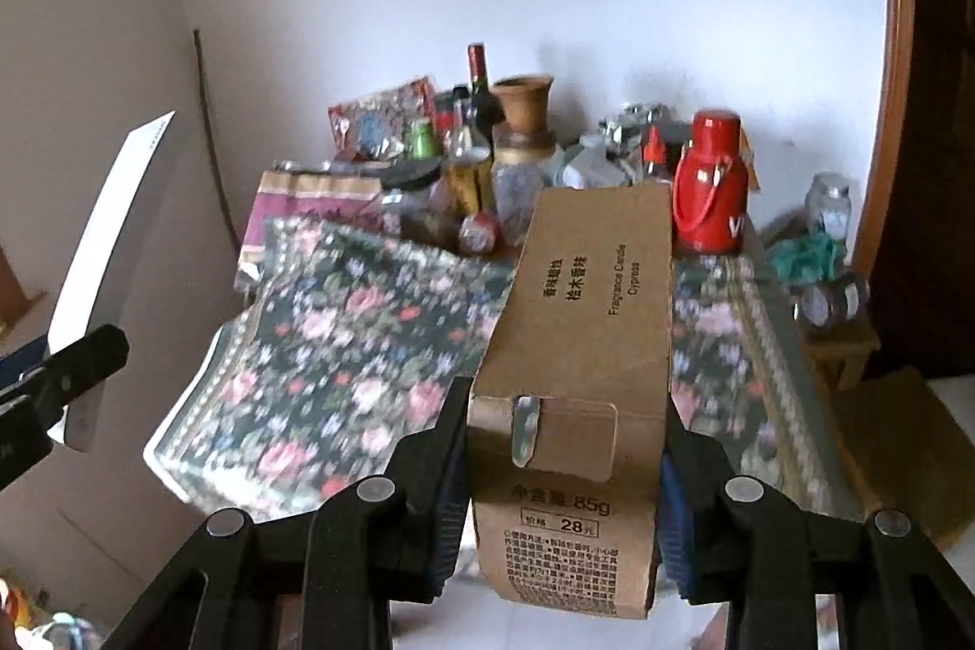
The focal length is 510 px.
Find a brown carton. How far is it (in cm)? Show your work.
Position in the image: (568, 398)
Edge pixels: (474, 386), (667, 402)
Apparent size = √((667 − 474)² + (402 − 386)²) = 194 px
True size ≈ 3.9 cm
Distance from the camera = focal length × true size / apparent size = 510 × 3.9 / 194 = 10.3 cm
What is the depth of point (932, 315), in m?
1.56
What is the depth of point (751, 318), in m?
0.57
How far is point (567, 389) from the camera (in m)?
0.10
